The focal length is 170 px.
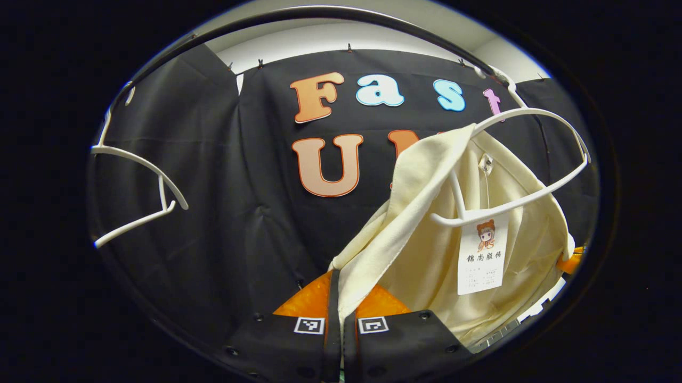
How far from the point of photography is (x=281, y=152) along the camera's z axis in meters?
0.882

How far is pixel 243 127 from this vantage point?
83.9 cm

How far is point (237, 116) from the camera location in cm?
81.5

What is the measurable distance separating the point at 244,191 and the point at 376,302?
0.864 metres

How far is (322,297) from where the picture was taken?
0.280 feet

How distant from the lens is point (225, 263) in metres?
0.548

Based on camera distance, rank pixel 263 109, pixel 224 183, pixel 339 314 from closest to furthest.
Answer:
pixel 339 314, pixel 224 183, pixel 263 109

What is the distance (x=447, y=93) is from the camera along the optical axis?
67.0 cm

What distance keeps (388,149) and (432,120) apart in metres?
0.320

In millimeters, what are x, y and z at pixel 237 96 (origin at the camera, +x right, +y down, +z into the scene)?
(-694, -745, 816)

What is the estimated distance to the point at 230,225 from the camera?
0.645 m

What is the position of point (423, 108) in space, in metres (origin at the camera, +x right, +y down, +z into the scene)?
(0.432, -0.507, 0.712)

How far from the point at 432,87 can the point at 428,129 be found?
0.331 meters

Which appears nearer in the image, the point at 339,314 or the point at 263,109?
the point at 339,314

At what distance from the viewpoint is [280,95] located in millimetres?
807

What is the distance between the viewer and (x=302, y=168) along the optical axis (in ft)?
2.796

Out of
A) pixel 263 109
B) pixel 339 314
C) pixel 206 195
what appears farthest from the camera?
pixel 263 109

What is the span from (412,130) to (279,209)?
84.0 cm

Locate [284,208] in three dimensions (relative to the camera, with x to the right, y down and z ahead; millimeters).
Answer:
(-312, 97, 915)

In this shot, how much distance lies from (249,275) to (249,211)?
0.369 m

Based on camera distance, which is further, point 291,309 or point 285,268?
point 285,268

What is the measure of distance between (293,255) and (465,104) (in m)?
1.468
